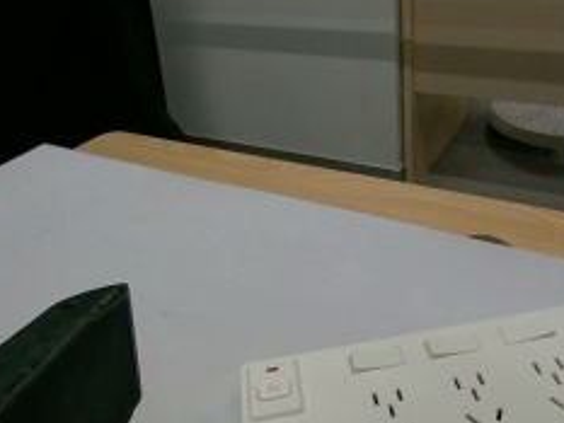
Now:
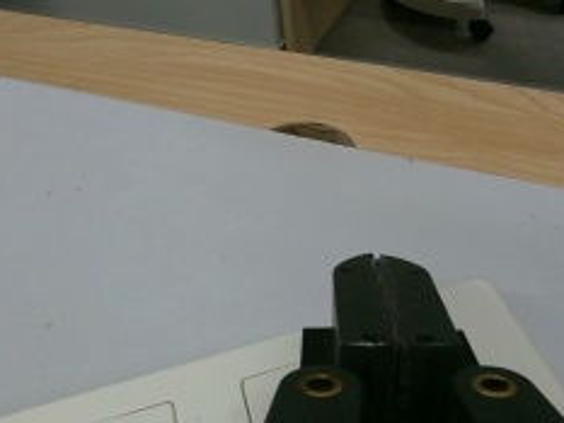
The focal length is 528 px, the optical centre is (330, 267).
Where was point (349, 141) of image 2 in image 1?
[510, 245]
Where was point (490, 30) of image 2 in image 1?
out of view
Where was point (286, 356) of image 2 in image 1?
[514, 321]
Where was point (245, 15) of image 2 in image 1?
[375, 144]
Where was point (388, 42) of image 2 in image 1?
[492, 166]
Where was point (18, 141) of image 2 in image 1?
[343, 237]
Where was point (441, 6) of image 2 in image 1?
[541, 138]
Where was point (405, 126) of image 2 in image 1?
[540, 240]
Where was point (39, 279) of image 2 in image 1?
[380, 298]
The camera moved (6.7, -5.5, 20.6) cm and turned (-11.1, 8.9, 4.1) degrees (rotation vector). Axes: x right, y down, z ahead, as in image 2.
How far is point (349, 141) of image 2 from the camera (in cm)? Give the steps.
Same point in image 1: (510, 245)
Lens distortion: small
Corrected for the turn = (510, 245) rotated by (11.1, -8.9, -4.1) degrees = (420, 133)
Disparity in x = 420 - 349 = 71 px
Pixels from centre = 420 - 330 = 90 px
Depth = (focal length * move right - pixels from centre * move ahead) / disparity = (528 * 6.7 - 90 * 20.6) / 71 = (3537.6 - 1854) / 71 = 1683.6 / 71 = 23.7 cm
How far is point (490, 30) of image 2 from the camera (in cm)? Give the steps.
Same point in image 1: out of view, so can't triangulate
Estimated depth ~ 152.6 cm
